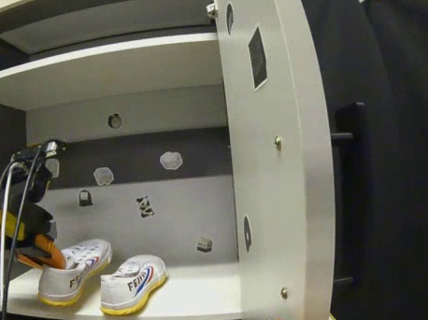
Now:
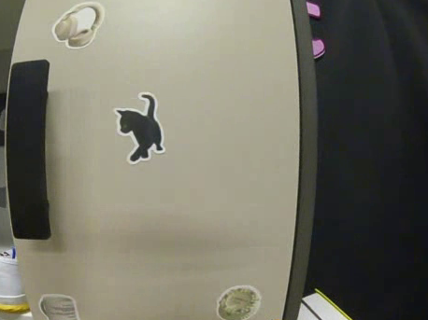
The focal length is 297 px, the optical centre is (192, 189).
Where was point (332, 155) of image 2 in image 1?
[335, 170]
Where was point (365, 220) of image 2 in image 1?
[375, 226]
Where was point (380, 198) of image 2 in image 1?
[387, 204]
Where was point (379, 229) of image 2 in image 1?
[390, 233]
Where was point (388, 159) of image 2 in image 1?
[391, 167]
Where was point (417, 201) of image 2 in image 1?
[423, 204]
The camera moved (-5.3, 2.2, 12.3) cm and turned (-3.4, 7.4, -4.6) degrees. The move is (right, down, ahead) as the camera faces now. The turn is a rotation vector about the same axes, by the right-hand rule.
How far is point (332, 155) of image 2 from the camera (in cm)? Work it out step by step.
In image 1: (335, 170)
Lens distortion: too large to triangulate
Depth ~ 74.3 cm
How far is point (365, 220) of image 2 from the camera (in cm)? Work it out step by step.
In image 1: (375, 226)
Lens distortion: too large to triangulate
Depth ~ 78.8 cm
